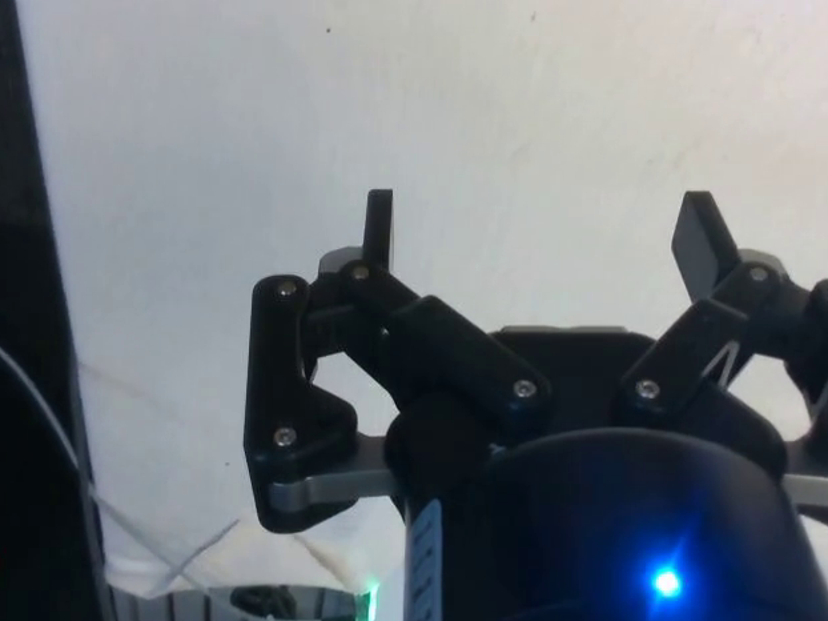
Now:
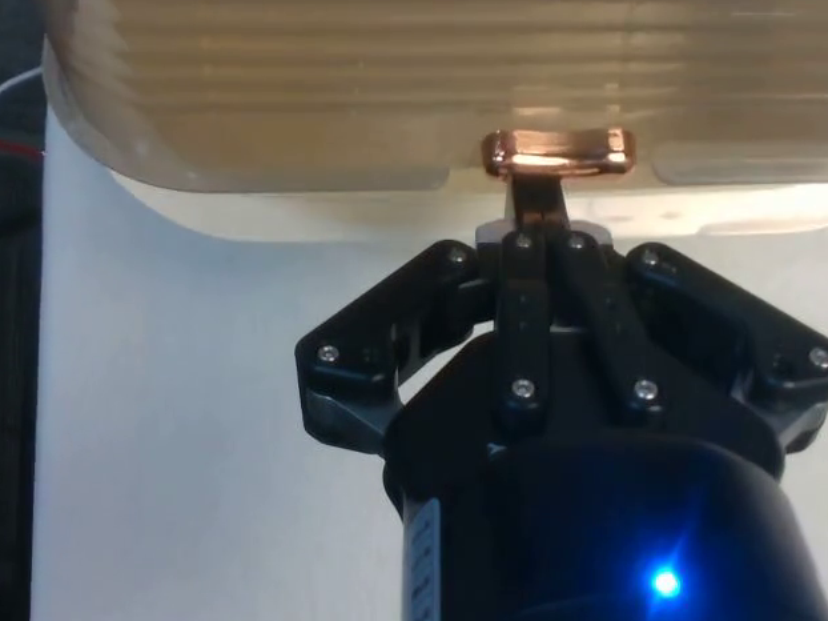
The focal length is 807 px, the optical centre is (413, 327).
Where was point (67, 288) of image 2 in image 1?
out of view
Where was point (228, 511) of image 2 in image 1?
[230, 151]
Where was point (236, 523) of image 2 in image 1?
[240, 163]
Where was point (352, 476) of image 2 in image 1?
[353, 114]
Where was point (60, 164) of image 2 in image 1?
out of view
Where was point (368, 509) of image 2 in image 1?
[371, 149]
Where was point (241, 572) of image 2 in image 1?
[251, 211]
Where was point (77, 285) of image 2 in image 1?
out of view
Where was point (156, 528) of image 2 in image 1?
[162, 168]
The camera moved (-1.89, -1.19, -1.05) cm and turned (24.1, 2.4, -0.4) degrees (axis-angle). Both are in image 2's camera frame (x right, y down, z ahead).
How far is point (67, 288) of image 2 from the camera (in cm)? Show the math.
Match in image 1: out of view, so can't triangulate
Depth by eye: about 49.0 cm
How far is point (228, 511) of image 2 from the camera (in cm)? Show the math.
Match in image 1: (230, 151)
Lens distortion: small
Corrected for the turn = (230, 151) rotated by (-24.1, -2.4, 0.4) degrees = (194, 494)
Disparity in x = 194 - 228 = -34 px
Pixels from centre = 194 - 413 = -219 px
Depth = (focal length * move right - pixels from centre * move ahead) / disparity = (807 * (-1.89) - (-219) * (-1.05)) / (-34) = (-1525.23 - 229.95) / (-34) = -1755.18 / (-34) = 51.6 cm
